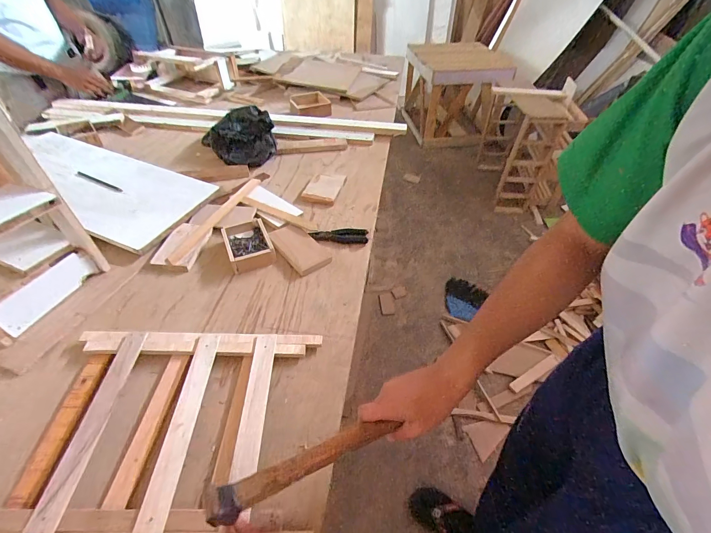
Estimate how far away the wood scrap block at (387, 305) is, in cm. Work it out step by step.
Opposite edges: (387, 292), (387, 315)
Real size across the view: about 11.6 cm
Size in the image = 315 - 292 = 23 px
Focal length: about 340 px
Distance = focal length * real size / size in the image = 340 * 11.6 / 23 = 171.5 cm
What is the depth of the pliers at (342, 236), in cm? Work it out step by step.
Opposite edges: (308, 234), (368, 234)
Real size across the view: about 14.9 cm
Size in the image = 368 - 308 = 60 px
Distance = focal length * real size / size in the image = 340 * 14.9 / 60 = 84.4 cm
